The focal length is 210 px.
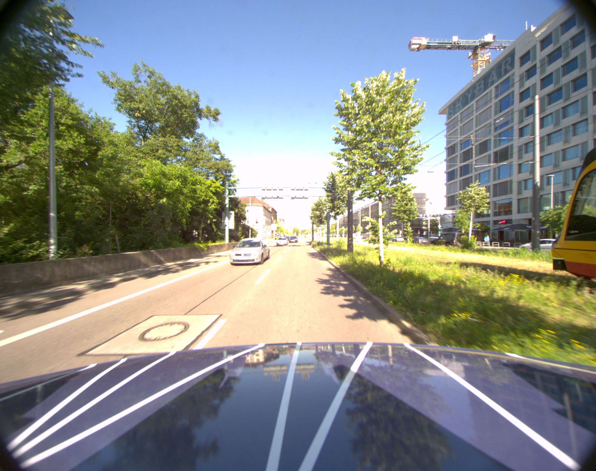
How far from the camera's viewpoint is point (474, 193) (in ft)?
57.5

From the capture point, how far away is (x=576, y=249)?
469 centimetres

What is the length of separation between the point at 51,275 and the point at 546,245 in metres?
13.8

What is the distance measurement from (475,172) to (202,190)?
53509 millimetres

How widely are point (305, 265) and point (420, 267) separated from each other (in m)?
5.72

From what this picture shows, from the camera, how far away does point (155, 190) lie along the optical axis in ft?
47.6

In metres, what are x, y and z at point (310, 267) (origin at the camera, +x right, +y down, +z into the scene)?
(0.62, 1.55, 10.98)

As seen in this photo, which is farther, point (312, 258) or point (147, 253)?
point (312, 258)

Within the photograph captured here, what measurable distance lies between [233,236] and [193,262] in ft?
45.3

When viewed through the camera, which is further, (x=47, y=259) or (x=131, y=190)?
(x=131, y=190)

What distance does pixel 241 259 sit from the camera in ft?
35.5

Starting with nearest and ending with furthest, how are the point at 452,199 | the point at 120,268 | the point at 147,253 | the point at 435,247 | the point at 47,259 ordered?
the point at 47,259
the point at 120,268
the point at 147,253
the point at 435,247
the point at 452,199

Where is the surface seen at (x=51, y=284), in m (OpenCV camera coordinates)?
(-7.41, 1.38, 6.25)

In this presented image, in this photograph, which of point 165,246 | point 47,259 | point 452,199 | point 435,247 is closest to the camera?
point 47,259

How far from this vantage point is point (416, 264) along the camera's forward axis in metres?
9.32

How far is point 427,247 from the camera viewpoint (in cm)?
2231

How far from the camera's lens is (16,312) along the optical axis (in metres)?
4.80

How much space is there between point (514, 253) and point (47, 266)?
548 inches

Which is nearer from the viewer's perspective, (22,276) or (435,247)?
(22,276)

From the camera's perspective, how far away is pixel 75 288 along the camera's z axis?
6.73m

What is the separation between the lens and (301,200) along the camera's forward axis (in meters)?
23.1

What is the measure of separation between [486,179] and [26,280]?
59.1 metres

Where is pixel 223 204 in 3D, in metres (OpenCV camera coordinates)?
(-9.27, -4.01, 25.53)
